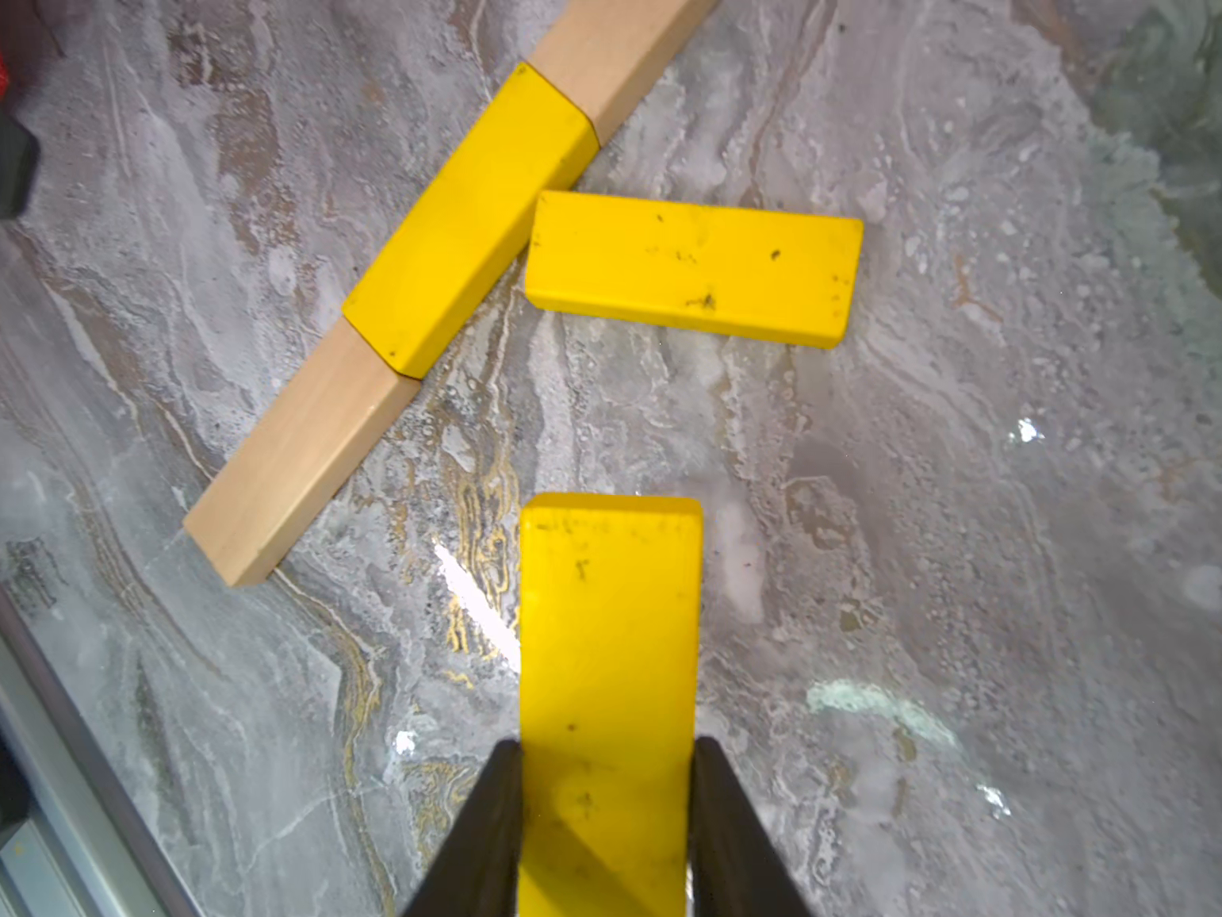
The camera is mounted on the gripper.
<question>Is the tan wood building block at (342, 401) more than 2 cm wide, edge to edge?</question>
<answer>Yes</answer>
<question>Longest visible extent of the tan wood building block at (342, 401) in centimetres?</question>
<answer>8.8 cm</answer>
<question>Now determine: the tan wood building block at (342, 401) or the bright yellow rectangular bar at (612, 553), which is farther from the camera?</question>
<answer>The tan wood building block</answer>
